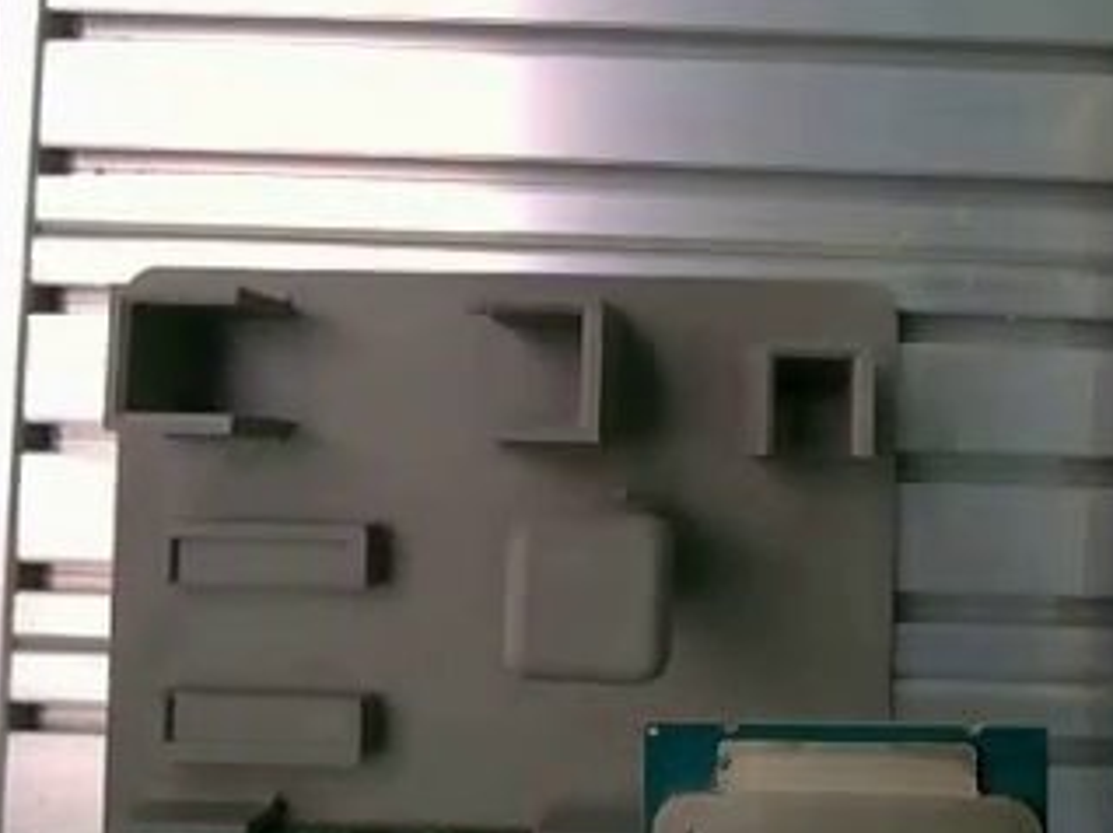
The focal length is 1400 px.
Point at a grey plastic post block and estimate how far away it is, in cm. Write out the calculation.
Location: (372, 694)
Edges: (115, 644), (892, 658)
Apparent size = sqrt((892 - 115)^2 + (658 - 644)^2) = 777 px
True size: about 21.8 cm
Distance from the camera = focal length * true size / apparent size = 1400 * 21.8 / 777 = 39.3 cm
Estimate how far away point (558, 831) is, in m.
0.378
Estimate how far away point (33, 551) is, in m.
0.397
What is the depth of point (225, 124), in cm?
40.2
